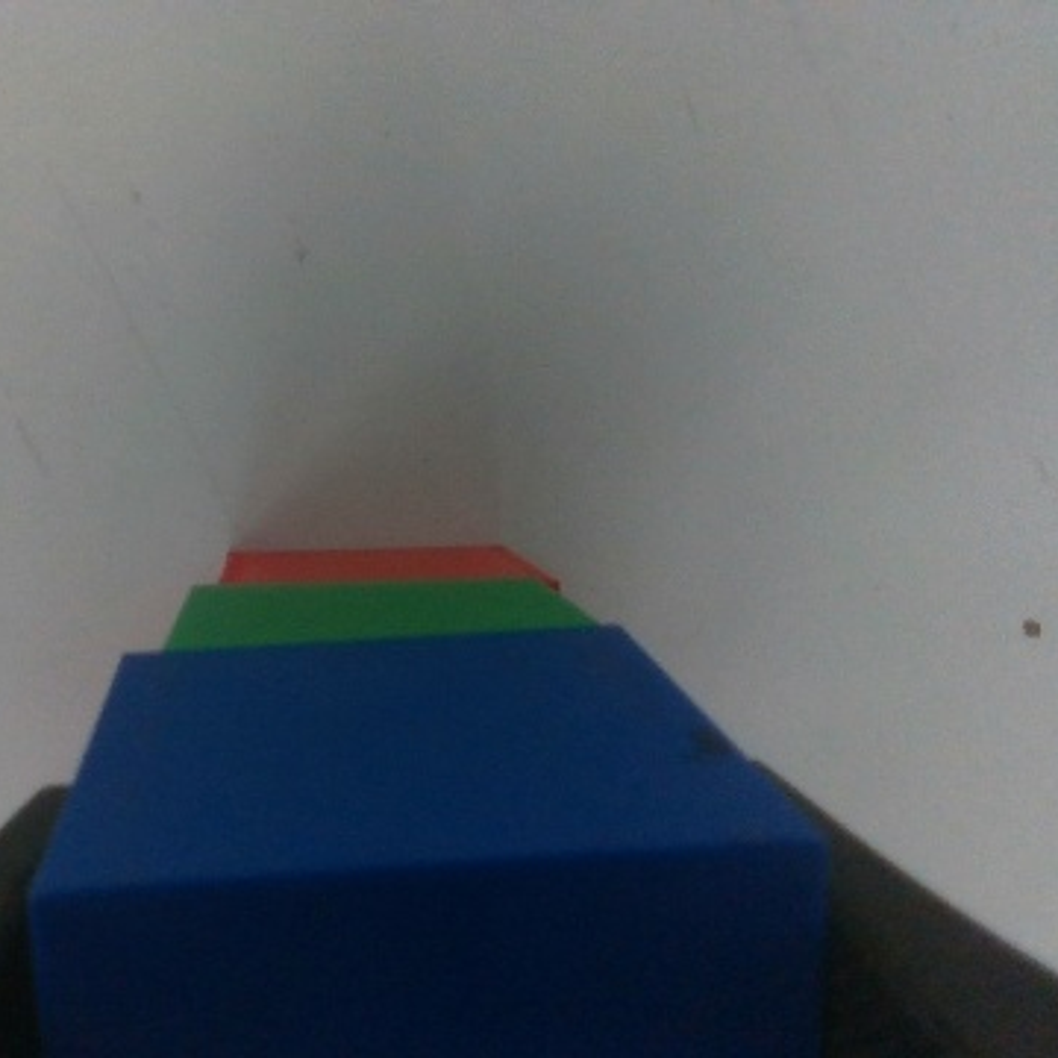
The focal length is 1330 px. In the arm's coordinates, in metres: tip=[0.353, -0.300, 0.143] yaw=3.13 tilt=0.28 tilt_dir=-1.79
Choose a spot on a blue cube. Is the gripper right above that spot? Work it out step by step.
Blue cube: pixel (424, 847)
Going straight down, the gripper lands at: (417, 855)
Error right in the image ≈ -0.001 m
Error up in the image ≈ 0.006 m
Image right, in the arm's axes = (cos(yaw), sin(yaw)) = (cos(3.13), sin(3.13)) = (-1.000, 0.012)
Image up, in the arm's axes = (-sin(yaw), cos(yaw)) = (-0.012, -1.000)
Move = error right * image right + error up * image up = -0.001 * (-1.000, 0.012) + 0.006 * (-0.012, -1.000) = (0.001, -0.006) m
Goal = tip + move = (0.353, -0.300) + (0.001, -0.006) = (0.354, -0.306) m
Length of the move = sqrt(0.001^2 + (-0.006)^2) = 0.006 m
Lined up (within 0.02 m)? 0.006 < 0.02, so yes
